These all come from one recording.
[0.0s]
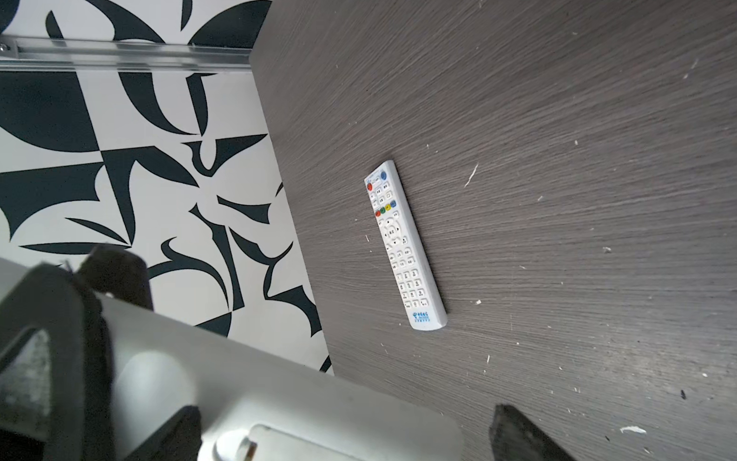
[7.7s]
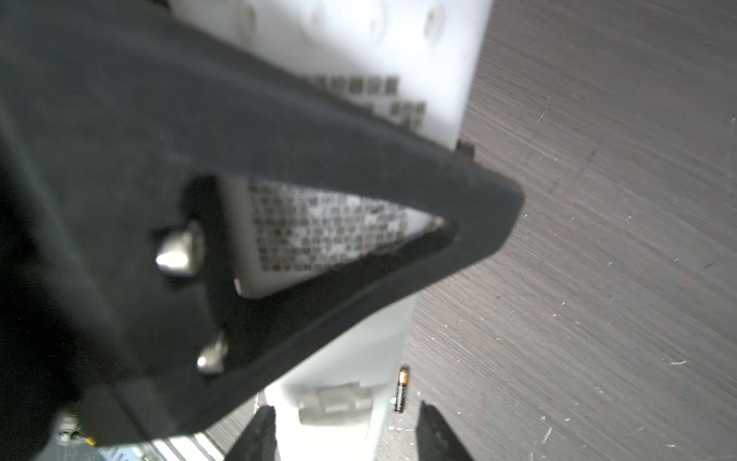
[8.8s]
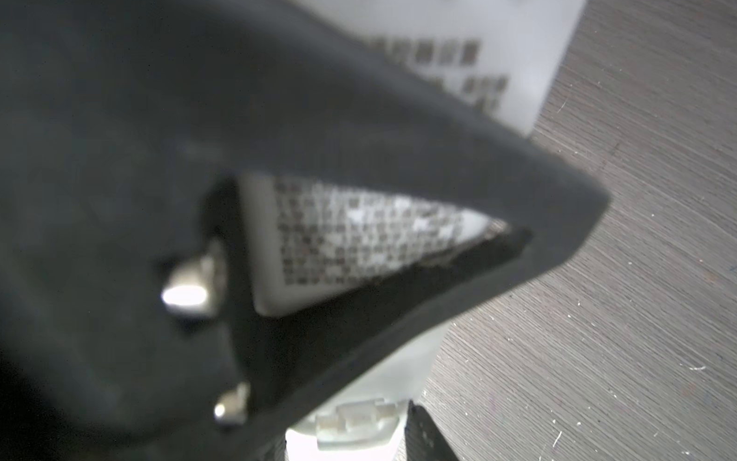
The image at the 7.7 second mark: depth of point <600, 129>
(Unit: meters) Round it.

From where the picture was taken, point <600, 129> is about 0.34 m away.

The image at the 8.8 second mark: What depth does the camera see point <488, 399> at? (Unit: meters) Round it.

Point <488, 399> sits 0.33 m from the camera.

